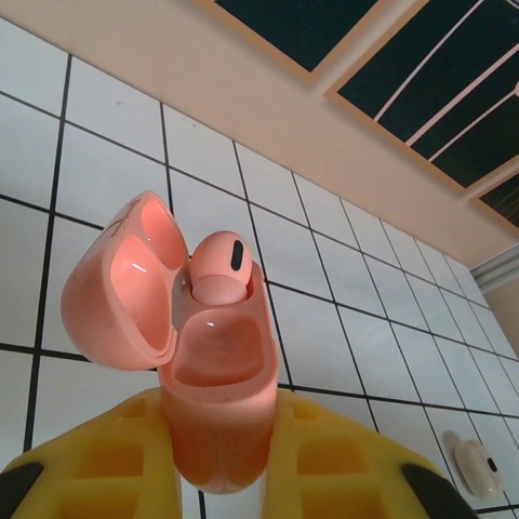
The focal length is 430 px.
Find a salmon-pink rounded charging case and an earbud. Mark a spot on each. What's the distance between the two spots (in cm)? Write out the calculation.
Salmon-pink rounded charging case: pixel (215, 357), depth ≈ 8.2 cm
Earbud: pixel (221, 265), depth ≈ 9.6 cm
Gap in the image plane ≈ 1.7 cm
Depth gap = 9.6 - 8.2 = 1.4 cm
Straight-line distance = sqrt(gap in the image plane^2 + depth gap^2) = sqrt(1.7^2 + 1.4^2) = 2.2 cm
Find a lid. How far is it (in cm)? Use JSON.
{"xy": [115, 327], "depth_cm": 6.3}
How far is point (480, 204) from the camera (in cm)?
68.0
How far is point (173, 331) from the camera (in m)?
0.080
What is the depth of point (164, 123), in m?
0.436
